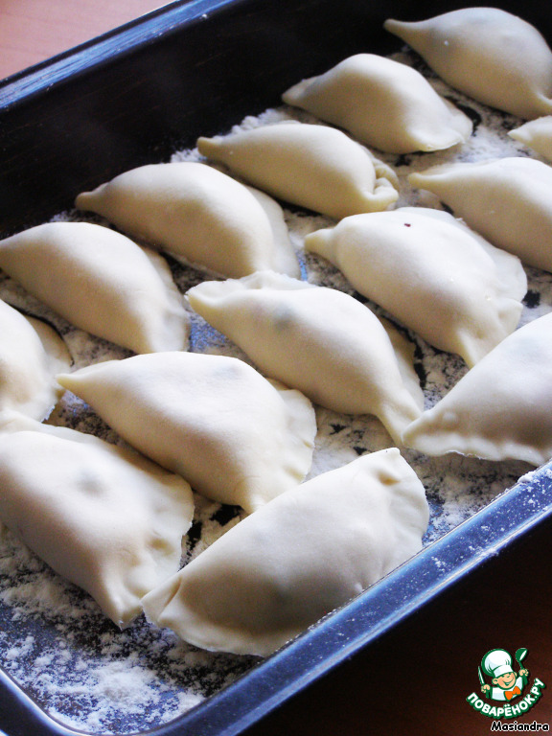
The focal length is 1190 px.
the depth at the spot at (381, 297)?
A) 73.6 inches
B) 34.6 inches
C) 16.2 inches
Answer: C
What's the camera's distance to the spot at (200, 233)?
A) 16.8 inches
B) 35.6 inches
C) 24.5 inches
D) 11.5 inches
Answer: A
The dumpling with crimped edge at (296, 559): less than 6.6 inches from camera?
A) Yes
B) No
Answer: B
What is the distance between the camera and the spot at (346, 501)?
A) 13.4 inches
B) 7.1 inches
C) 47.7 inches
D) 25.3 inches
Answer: A
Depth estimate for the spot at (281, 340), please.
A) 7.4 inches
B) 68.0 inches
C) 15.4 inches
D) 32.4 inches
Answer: C
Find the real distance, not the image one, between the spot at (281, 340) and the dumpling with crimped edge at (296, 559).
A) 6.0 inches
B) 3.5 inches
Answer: B
